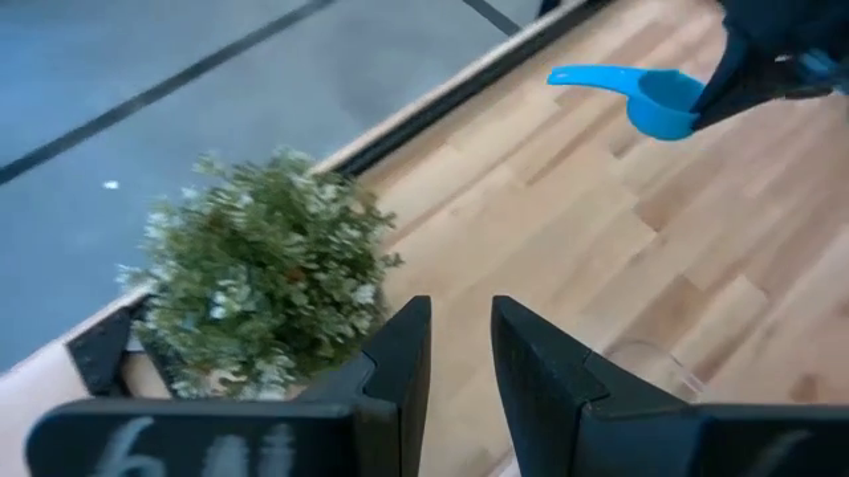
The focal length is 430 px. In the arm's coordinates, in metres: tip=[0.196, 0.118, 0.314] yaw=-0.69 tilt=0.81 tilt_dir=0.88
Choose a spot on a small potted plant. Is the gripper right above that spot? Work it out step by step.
Small potted plant: at (263, 276)
Where the gripper would land: (441, 418)
Gap right in the picture ≈ -0.102 m
Gap up in the picture ≈ 0.059 m
Picture right, in the arm's axes = (cos(yaw), sin(yaw)) = (cos(-0.69), sin(-0.69)) = (0.771, -0.637)
Picture up, in the arm's axes = (-sin(yaw), cos(yaw)) = (0.637, 0.771)
Move = gap right * picture right + gap up * picture up = -0.102 * (0.771, -0.637) + 0.059 * (0.637, 0.771) = (-0.041, 0.110) m
Goal = tip + move = (0.196, 0.118) + (-0.041, 0.110) = (0.155, 0.228) m
Distance to move = sqrt((-0.041)^2 + 0.110^2) = 0.117 m
Lined up (within 0.02 m)? 0.117 >= 0.02, so no
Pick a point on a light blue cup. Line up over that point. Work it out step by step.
Light blue cup: at (661, 92)
Where the gripper would land: (441, 418)
Gap right in the picture ≈ 0.186 m
Gap up in the picture ≈ 0.240 m
Picture right, in the arm's axes = (cos(yaw), sin(yaw)) = (cos(-0.69), sin(-0.69)) = (0.771, -0.637)
Picture up, in the arm's axes = (-sin(yaw), cos(yaw)) = (0.637, 0.771)
Move = gap right * picture right + gap up * picture up = 0.186 * (0.771, -0.637) + 0.240 * (0.637, 0.771) = (0.296, 0.067) m
Goal = tip + move = (0.196, 0.118) + (0.296, 0.067) = (0.492, 0.185) m
Distance to move = sqrt(0.296^2 + 0.067^2) = 0.303 m
Lined up before the move (within 0.02 m)? 0.303 >= 0.02, so no
